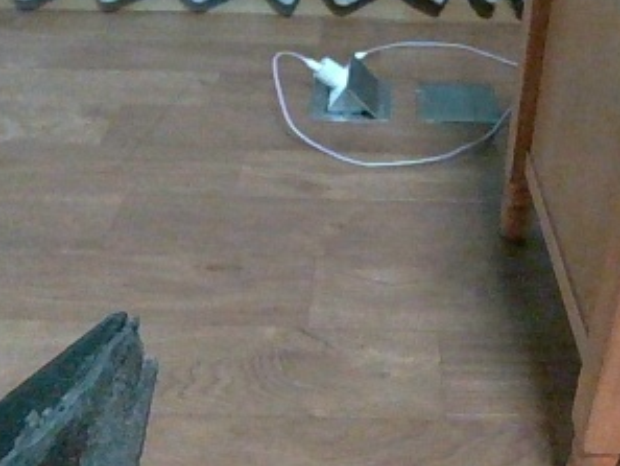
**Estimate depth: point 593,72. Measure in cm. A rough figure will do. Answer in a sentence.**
In this image, the depth of point 593,72 is roughly 58 centimetres.

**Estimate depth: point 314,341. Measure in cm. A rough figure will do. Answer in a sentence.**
In this image, the depth of point 314,341 is roughly 86 centimetres.

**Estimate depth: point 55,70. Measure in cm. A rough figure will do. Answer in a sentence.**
In this image, the depth of point 55,70 is roughly 133 centimetres.

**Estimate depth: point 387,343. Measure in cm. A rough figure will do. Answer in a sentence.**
In this image, the depth of point 387,343 is roughly 85 centimetres.

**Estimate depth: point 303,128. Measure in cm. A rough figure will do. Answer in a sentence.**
In this image, the depth of point 303,128 is roughly 118 centimetres.

